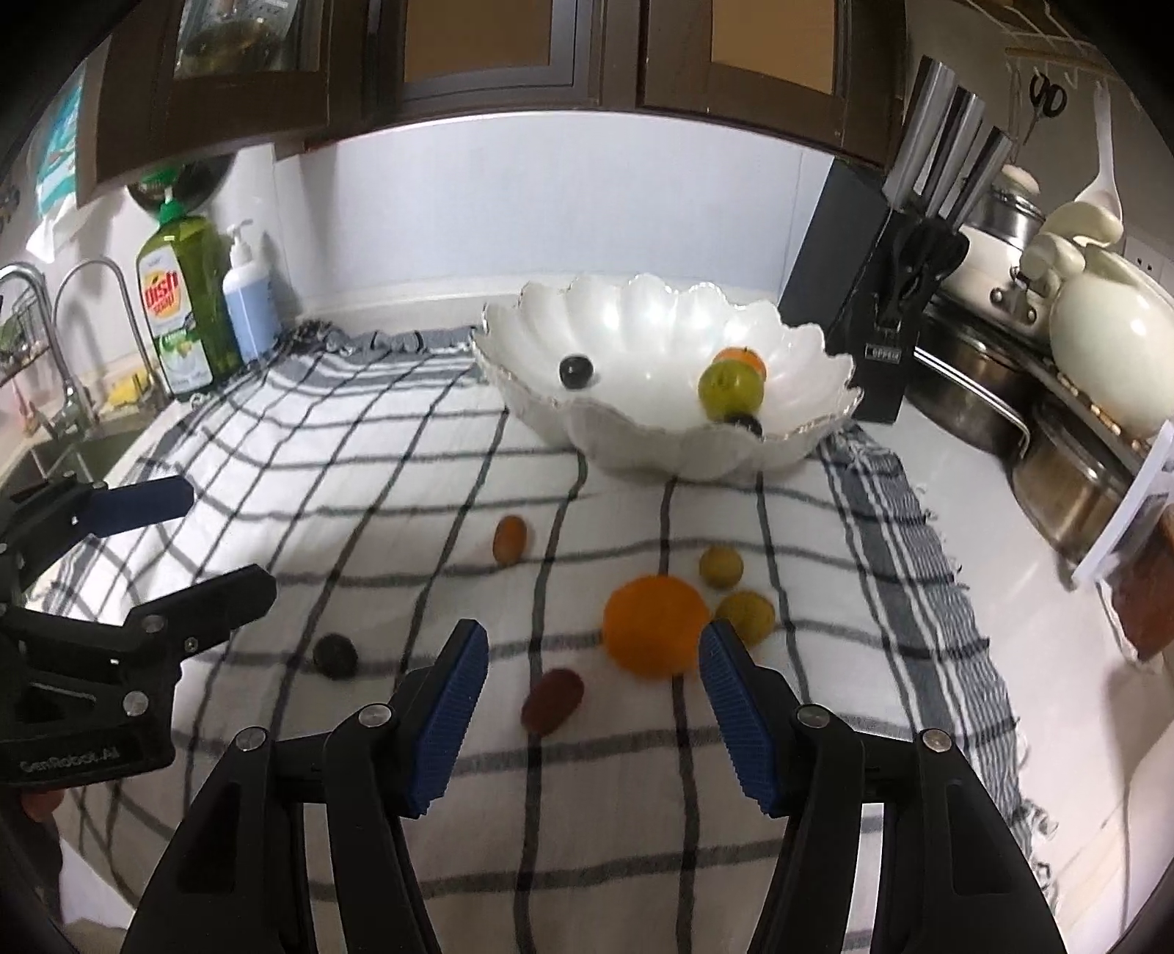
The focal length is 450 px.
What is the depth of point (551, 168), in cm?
36.8
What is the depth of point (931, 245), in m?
0.23
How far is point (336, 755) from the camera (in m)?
0.06
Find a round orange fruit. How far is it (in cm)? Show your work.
Location: (654, 621)
Edge pixels: (639, 675), (668, 575)
Span in pixels = √((668 − 639)² + (675 − 575)²) = 104 px
Actual span ≈ 4.3 cm
Depth = focal length × actual span / span in pixels = 450 × 4.3 / 104 = 18.6 cm
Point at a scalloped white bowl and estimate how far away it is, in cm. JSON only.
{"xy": [650, 339], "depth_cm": 41.3}
